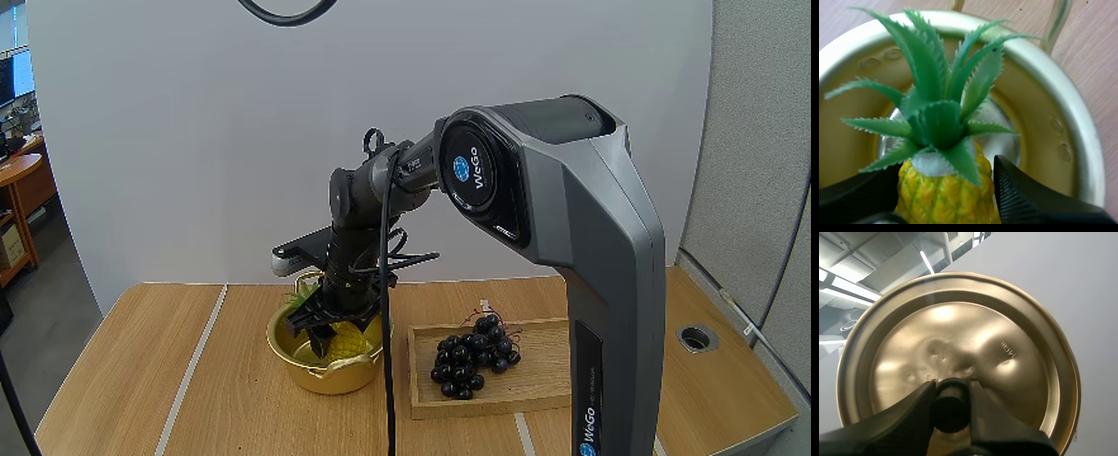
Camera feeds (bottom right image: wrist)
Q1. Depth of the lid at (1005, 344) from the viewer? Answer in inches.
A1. The depth is 5.9 inches.

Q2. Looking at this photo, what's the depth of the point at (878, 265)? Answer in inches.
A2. The depth is 62.7 inches.

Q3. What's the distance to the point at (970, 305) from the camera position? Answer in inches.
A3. Roughly 6.0 inches from the viewpoint.

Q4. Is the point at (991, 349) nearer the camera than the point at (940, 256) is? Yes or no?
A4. Yes.

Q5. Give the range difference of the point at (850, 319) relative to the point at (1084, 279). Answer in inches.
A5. The point at (850, 319) is 60.6 inches farther back.

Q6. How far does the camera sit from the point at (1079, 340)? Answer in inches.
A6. Roughly 14.0 inches from the viewpoint.

